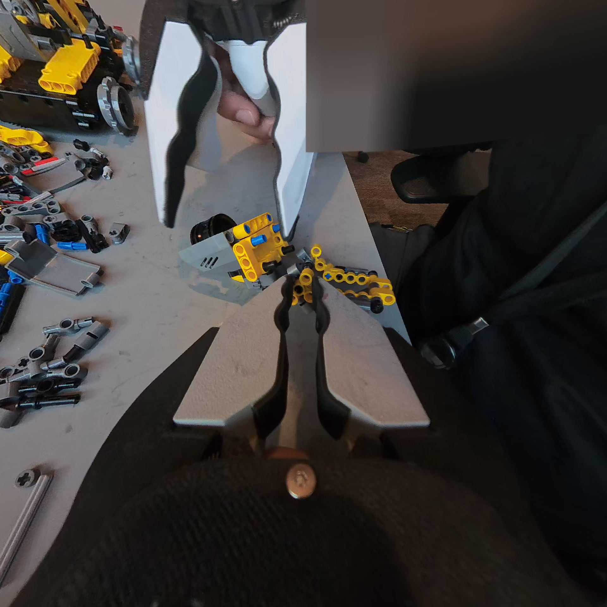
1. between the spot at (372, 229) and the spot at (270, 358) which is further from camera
The spot at (372, 229)
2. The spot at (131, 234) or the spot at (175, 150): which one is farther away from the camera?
The spot at (131, 234)
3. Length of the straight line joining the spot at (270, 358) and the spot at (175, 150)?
13.2 centimetres
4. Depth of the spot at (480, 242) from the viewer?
21.1 centimetres
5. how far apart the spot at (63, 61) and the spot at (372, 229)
34.7 centimetres
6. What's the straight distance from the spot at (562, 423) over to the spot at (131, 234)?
31.6 centimetres
